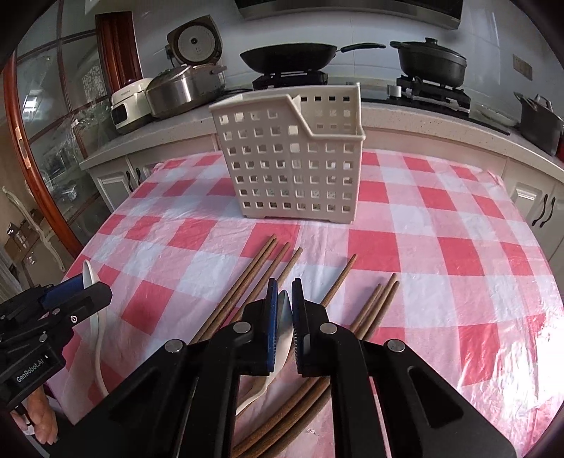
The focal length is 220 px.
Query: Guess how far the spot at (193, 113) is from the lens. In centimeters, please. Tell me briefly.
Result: 56.6 cm, roughly.
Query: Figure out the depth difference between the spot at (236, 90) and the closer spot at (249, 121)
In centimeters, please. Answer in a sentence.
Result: The spot at (236, 90) is farther by 57.6 cm.
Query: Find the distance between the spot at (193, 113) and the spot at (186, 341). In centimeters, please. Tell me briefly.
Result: Roughly 65.0 cm.
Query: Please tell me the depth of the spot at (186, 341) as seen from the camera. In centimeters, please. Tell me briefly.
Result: About 16.3 cm.
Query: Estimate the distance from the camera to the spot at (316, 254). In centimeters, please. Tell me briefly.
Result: Maybe 22.1 cm.
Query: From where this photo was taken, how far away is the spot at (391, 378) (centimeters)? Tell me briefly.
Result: Roughly 5.3 cm from the viewpoint.
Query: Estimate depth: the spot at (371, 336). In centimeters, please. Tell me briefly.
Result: Around 14.8 cm.
